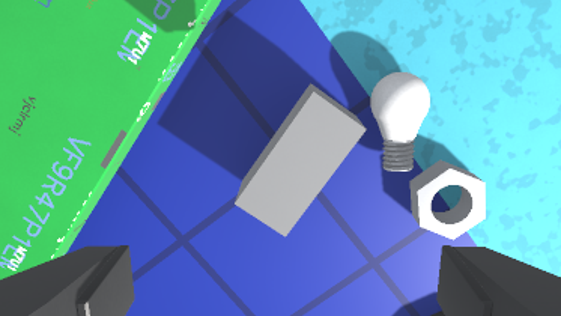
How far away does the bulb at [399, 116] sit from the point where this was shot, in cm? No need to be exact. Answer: 18 cm
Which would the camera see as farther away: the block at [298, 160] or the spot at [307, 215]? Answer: The spot at [307, 215]
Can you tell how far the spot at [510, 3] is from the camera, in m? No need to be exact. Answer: 0.19 m
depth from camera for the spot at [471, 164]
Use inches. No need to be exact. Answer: 8 in
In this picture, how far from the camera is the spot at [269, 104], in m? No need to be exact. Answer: 0.20 m
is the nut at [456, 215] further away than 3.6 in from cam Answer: Yes
